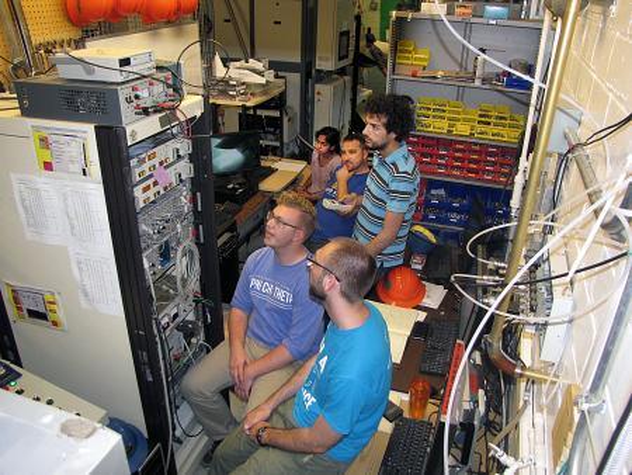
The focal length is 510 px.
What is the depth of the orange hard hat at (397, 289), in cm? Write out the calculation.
Edge pixels: (375, 287), (425, 287)
Physical span ≈ 27.4 cm
Apparent span = 425 - 375 = 50 px
Depth = focal length * physical span / apparent span = 510 * 27.4 / 50 = 279.5 cm
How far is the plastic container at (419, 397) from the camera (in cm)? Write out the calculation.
Edge pixels: (421, 376), (415, 419)
Physical span ≈ 17.2 cm
Apparent span = sqrt((421 - 415)^2 + (419 - 376)^2) = 43 px
Depth = focal length * physical span / apparent span = 510 * 17.2 / 43 = 204.0 cm
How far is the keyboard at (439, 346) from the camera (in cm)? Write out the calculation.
Edge pixels: (445, 317), (434, 375)
Physical span ≈ 26.5 cm
Apparent span = sqrt((445 - 434)^2 + (375 - 317)^2) = 59 px
Depth = focal length * physical span / apparent span = 510 * 26.5 / 59 = 229.1 cm
